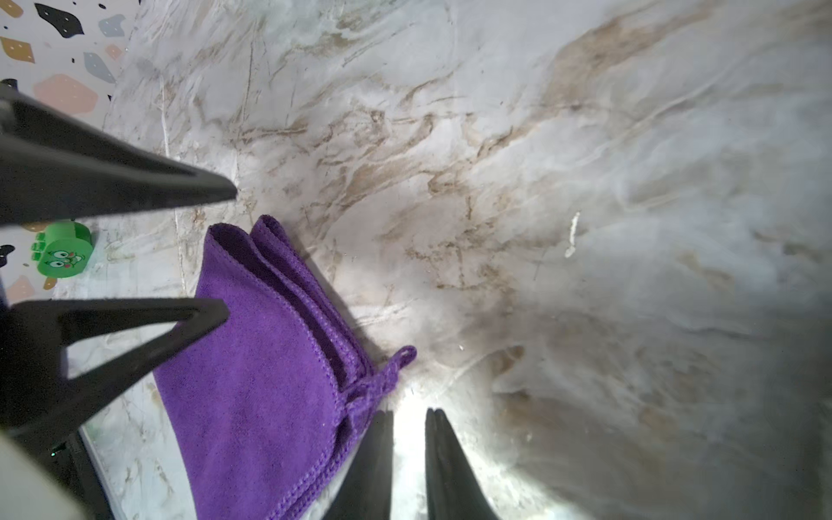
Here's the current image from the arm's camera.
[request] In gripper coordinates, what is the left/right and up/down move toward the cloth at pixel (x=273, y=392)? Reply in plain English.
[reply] It's 8.1 centimeters to the left and 5.3 centimeters down in the gripper's frame.
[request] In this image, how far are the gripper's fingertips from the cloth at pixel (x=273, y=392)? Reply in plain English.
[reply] Distance from the fingertips to the cloth: 11.2 centimeters.
